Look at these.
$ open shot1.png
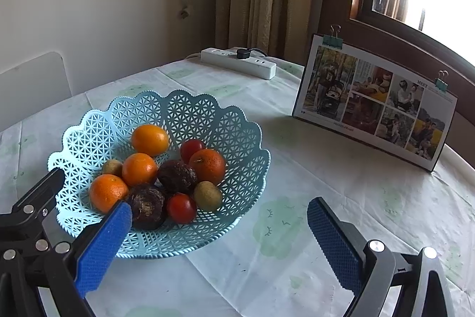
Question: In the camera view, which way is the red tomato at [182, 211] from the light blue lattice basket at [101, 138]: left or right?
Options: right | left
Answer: right

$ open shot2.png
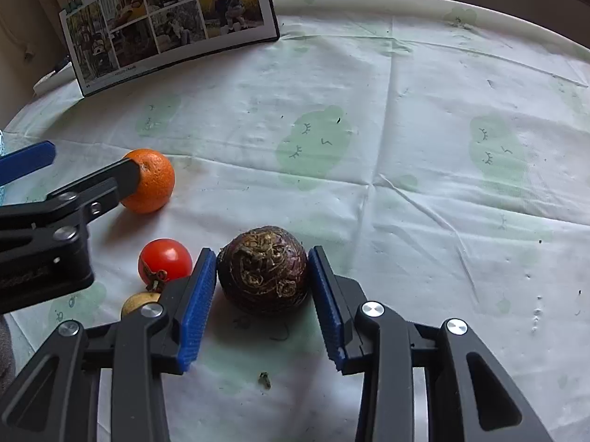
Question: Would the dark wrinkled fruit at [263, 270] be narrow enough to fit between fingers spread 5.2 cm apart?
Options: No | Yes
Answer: Yes

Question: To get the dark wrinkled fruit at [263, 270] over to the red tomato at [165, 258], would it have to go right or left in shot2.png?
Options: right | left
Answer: left

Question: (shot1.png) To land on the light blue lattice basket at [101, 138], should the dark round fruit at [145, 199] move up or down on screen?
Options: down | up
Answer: up

